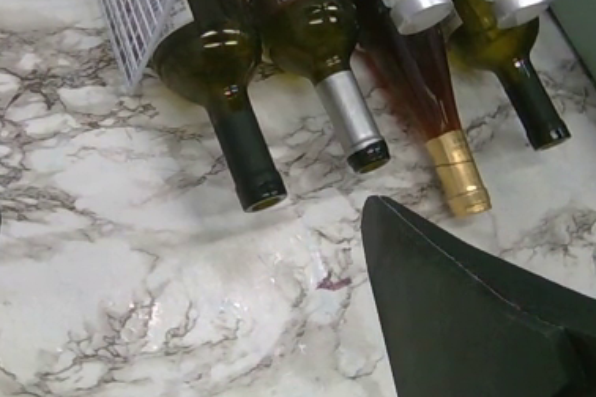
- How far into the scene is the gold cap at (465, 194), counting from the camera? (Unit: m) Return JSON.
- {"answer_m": 0.455}
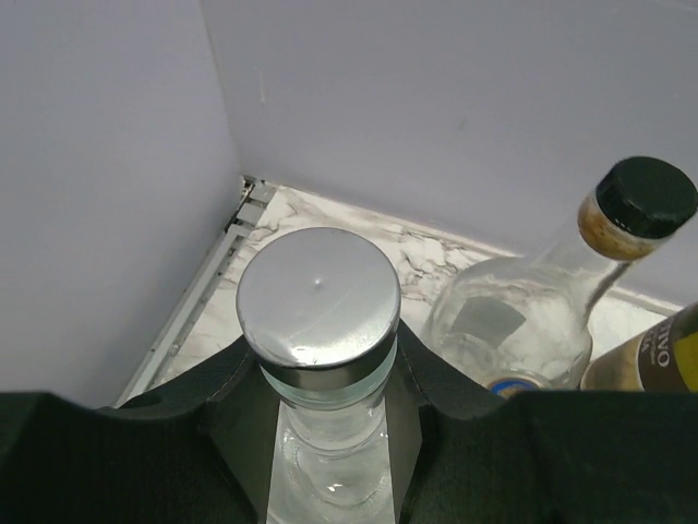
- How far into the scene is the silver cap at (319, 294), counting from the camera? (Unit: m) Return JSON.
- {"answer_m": 0.084}
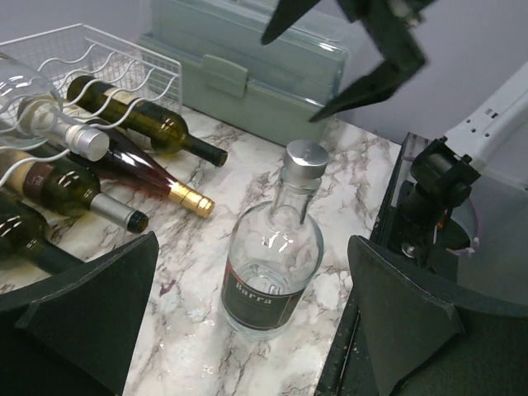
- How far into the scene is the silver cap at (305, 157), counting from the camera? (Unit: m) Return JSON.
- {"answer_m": 0.234}
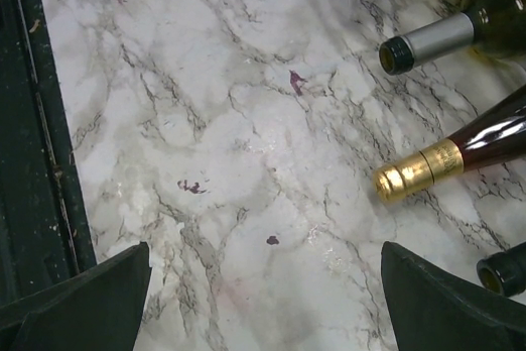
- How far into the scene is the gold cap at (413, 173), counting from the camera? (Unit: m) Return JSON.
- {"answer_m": 0.291}
